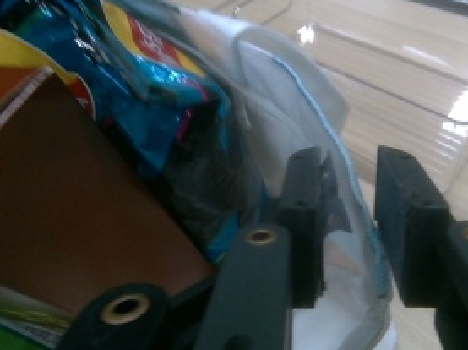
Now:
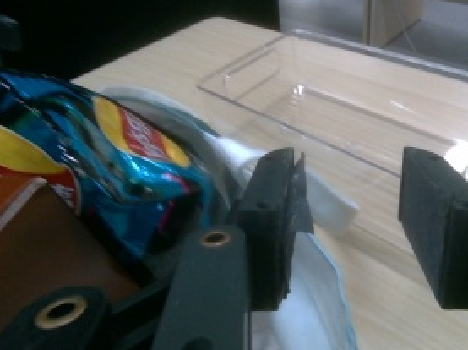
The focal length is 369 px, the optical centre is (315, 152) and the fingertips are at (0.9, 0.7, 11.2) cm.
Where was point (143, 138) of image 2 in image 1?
[155, 46]
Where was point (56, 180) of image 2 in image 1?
[69, 88]
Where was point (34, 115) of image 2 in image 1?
[40, 12]
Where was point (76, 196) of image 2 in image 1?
[91, 107]
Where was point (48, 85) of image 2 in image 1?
out of view
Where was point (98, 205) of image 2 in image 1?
[115, 110]
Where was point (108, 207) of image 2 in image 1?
[126, 108]
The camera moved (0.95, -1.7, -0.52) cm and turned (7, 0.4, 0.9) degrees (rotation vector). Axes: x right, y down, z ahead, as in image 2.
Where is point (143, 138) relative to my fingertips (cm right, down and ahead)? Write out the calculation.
Same point in image 1: (155, 46)
Lens distortion: small
Without the rotation = (155, 46) rotated by (-7, -0.4, -0.9) degrees = (155, 96)
Parallax in y = 96 − 138 = -42 px
Pixels from centre = 96 − 152 = -56 px
Depth = (focal length × move down − pixels from centre × move ahead) ÷ parallax = (369 × (-1.7) − (-56) × (-0.52)) ÷ (-42) = (-627.3 − 29.12) ÷ (-42) = -656.42 ÷ (-42) = 15.6 cm
Right of the camera = (x − centre x) × depth ÷ focal length = (143 − 315) × 15.6 ÷ 369 = -7.3 cm
Down from the camera = (y − centre y) × depth ÷ focal length = (138 − 152) × 15.6 ÷ 369 = -0.6 cm
From the fingertips = (right, down, depth) − fingertips = (-7.3, -0.6, 15.6) − (0.9, 0.7, 11.2) = (-8.2, -1.3, 4.4) cm
Between the fingers? no
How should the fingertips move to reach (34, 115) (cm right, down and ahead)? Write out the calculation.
Same point in image 1: (40, 12)
Lens distortion: small
Without the rotation = (40, 12) rotated by (-7, -0.4, -0.9) degrees = (44, 65)
Parallax in y = 65 − 115 = -50 px
Pixels from centre = 65 − 152 = -87 px
Depth = (focal length × move down − pixels from centre × move ahead) ÷ parallax = (369 × (-1.7) − (-87) × (-0.52)) ÷ (-50) = (-627.3 − 45.24) ÷ (-50) = -672.54 ÷ (-50) = 13.5 cm
Right of the camera = (x − centre x) × depth ÷ focal length = (34 − 315) × 13.5 ÷ 369 = -10.3 cm
Down from the camera = (y − centre y) × depth ÷ focal length = (115 − 152) × 13.5 ÷ 369 = -1.4 cm
From the fingertips = (right, down, depth) − fingertips = (-10.3, -1.4, 13.5) − (0.9, 0.7, 11.2) = (-11.2, -2.1, 2.3) cm
Between the fingers? no
